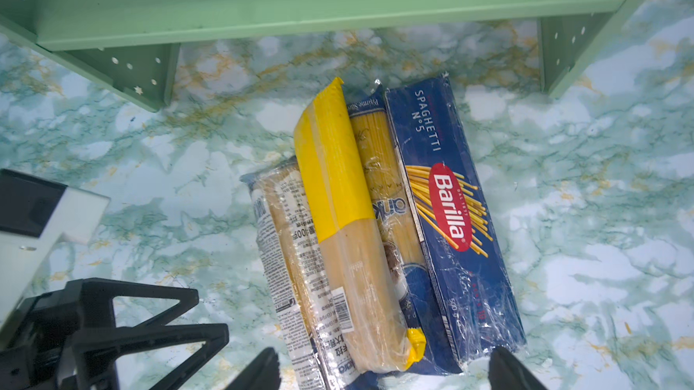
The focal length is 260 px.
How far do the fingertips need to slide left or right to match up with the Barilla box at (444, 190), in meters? Right: 0.061 m
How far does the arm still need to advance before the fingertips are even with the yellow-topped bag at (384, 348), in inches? Approximately 3.1 in
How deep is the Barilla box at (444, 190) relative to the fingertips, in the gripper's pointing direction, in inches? Approximately 6.7 in
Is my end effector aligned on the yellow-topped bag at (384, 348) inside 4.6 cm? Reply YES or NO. NO
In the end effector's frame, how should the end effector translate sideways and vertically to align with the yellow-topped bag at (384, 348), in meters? Right: 0.002 m, then down: 0.099 m
